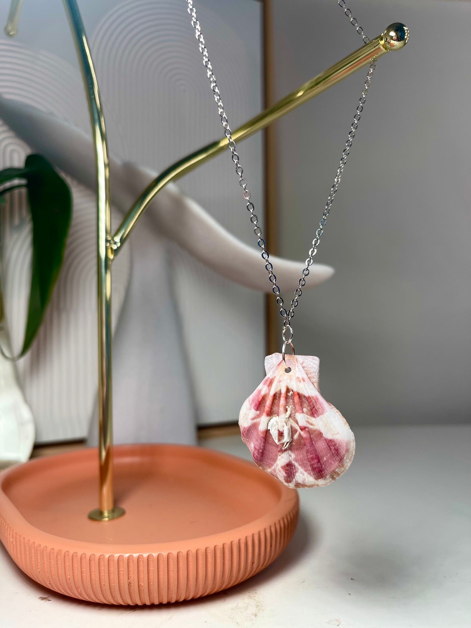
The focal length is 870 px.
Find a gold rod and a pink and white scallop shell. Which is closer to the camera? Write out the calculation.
Gold rod: at (264, 121), depth ≈ 27.6 cm
Pink and white scallop shell: at (295, 425), depth ≈ 22.0 cm
Compare the depths: 22.0 < 27.6
Closer to the camera: pink and white scallop shell
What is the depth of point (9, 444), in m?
0.36
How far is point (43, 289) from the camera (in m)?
0.36
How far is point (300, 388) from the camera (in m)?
0.22
